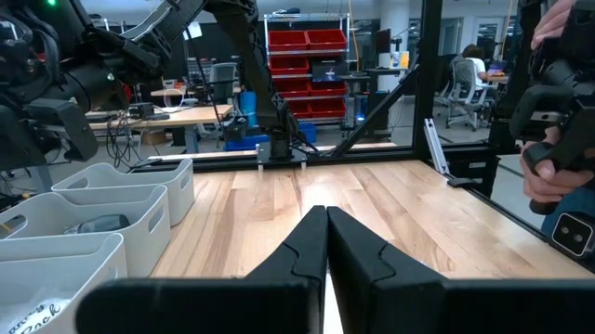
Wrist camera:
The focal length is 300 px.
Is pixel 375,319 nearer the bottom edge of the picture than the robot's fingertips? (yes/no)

Yes

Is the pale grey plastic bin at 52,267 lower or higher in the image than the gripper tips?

Lower

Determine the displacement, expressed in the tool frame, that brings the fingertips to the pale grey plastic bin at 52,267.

11.2in left / 6.3in down / 6.9in forward

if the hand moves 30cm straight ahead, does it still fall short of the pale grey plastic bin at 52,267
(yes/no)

No

